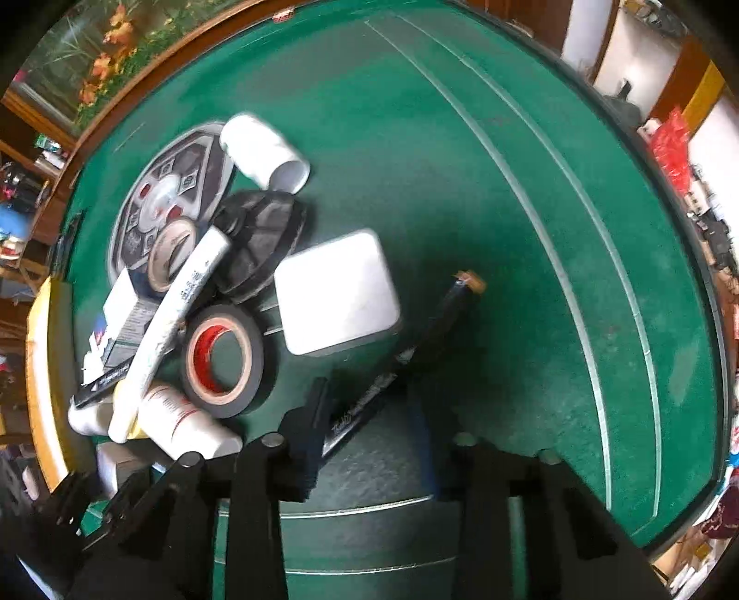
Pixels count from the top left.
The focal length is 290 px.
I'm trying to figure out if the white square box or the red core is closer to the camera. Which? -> The white square box.
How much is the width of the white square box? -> 5.7 cm.
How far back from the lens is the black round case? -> 15.1 cm.
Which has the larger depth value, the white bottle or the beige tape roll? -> The beige tape roll.
